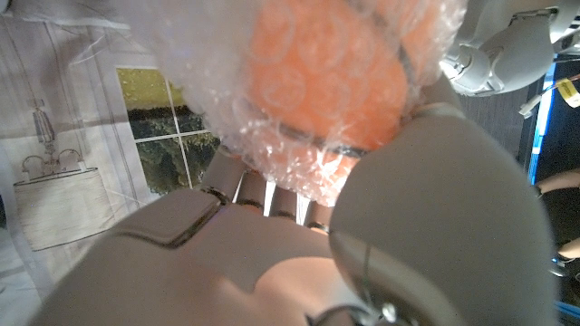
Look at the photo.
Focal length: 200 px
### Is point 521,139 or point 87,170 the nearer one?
Point 87,170.

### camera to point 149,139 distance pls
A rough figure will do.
About 382 millimeters.

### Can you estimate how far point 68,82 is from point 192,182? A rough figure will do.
About 239 millimeters.

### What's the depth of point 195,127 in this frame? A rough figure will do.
About 416 millimeters.

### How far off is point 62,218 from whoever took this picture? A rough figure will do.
About 336 millimeters.

